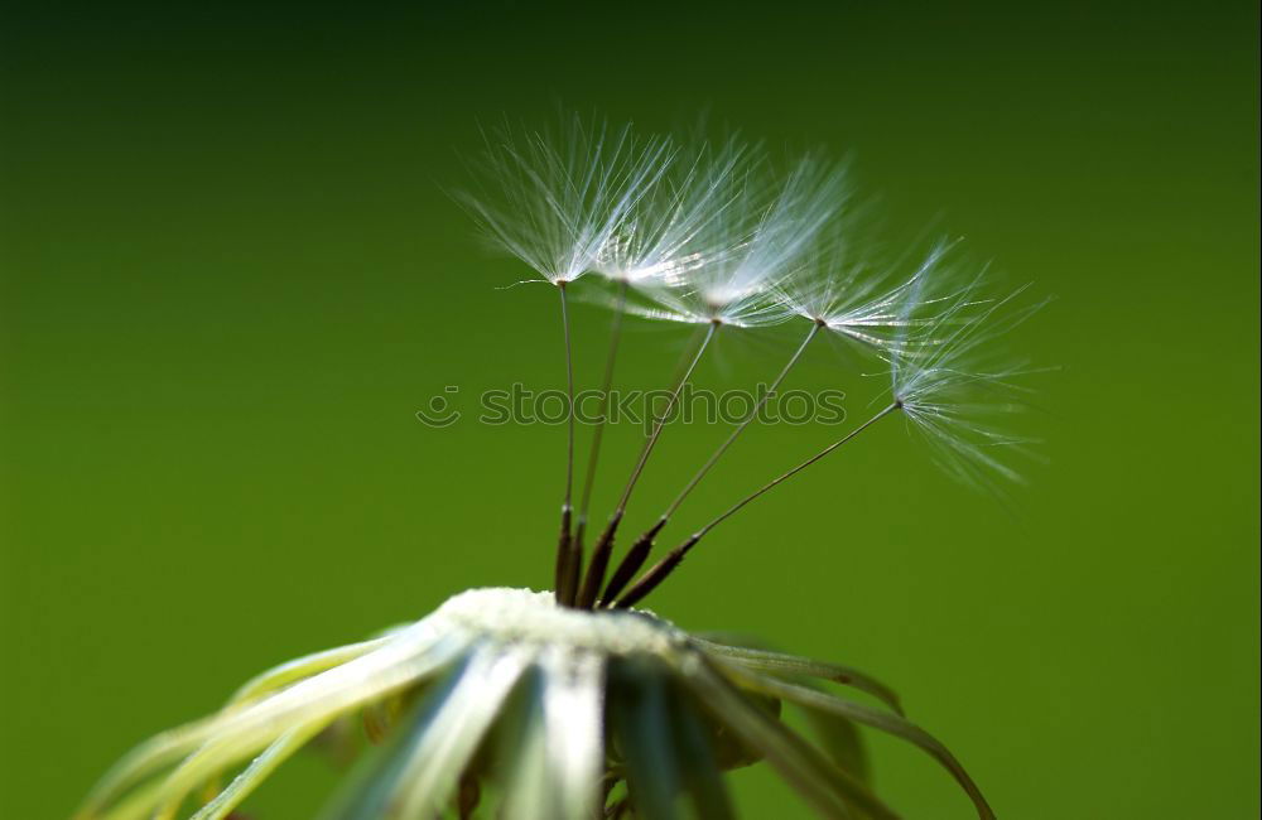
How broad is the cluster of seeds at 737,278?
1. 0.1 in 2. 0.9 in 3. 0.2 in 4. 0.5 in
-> 2
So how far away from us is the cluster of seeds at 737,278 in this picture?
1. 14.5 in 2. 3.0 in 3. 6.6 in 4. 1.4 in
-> 2
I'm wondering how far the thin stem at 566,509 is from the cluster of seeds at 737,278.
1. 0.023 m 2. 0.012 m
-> 2
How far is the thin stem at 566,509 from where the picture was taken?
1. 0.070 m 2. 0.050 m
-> 1
